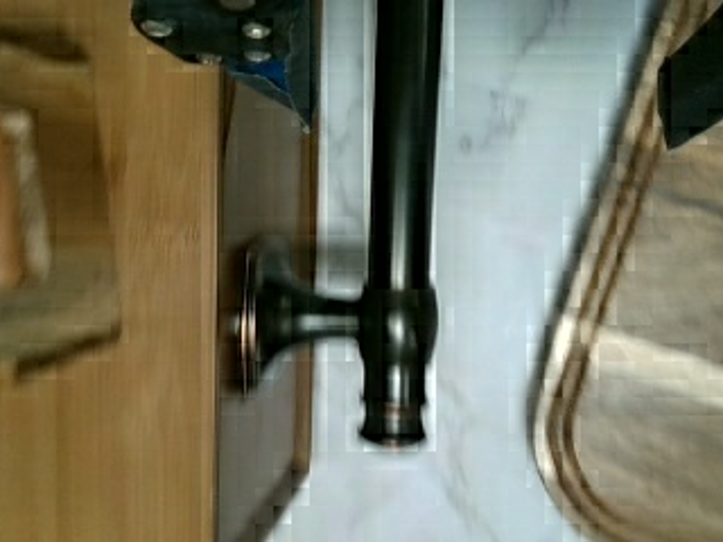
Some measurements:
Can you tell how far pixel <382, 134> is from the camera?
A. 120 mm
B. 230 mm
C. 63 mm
B
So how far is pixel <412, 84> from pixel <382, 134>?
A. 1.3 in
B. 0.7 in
B
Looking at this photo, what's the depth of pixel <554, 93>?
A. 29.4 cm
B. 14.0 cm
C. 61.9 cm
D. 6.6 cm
A
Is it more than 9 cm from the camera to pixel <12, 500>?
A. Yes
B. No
A
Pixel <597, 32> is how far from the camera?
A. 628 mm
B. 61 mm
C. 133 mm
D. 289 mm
D
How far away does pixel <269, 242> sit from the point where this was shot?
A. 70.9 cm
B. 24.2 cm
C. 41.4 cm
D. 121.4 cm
B
